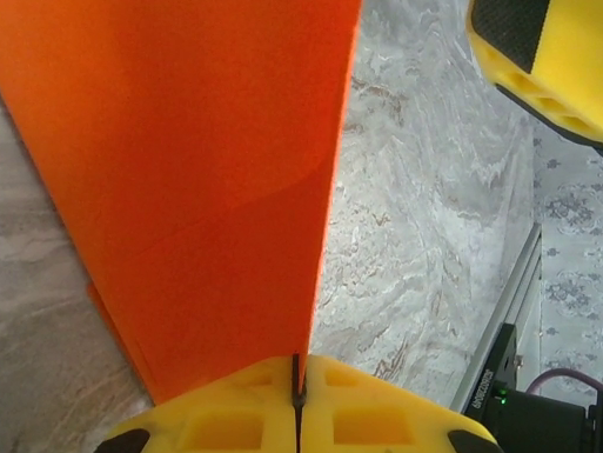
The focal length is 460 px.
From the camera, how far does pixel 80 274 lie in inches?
3.27

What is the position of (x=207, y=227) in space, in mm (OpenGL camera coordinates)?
(-19, 0, -92)

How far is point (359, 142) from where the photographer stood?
16.8 centimetres

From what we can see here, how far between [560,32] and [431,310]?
0.165m

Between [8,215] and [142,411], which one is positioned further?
[142,411]

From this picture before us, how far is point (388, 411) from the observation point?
0.231ft

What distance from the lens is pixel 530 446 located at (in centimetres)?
31.2

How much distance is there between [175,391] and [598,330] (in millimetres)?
644

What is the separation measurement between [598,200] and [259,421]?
1.923 ft

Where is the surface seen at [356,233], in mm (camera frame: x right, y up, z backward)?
(20, -2, -172)

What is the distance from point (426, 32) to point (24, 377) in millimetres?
214

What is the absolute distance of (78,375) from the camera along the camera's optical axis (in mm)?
84

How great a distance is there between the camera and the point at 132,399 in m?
0.094

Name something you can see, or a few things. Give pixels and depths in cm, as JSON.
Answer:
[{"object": "paper plane", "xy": [180, 104], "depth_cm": 8.5}]

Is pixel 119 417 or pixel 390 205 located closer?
pixel 119 417

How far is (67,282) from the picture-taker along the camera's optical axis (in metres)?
0.081

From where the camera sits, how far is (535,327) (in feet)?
1.867
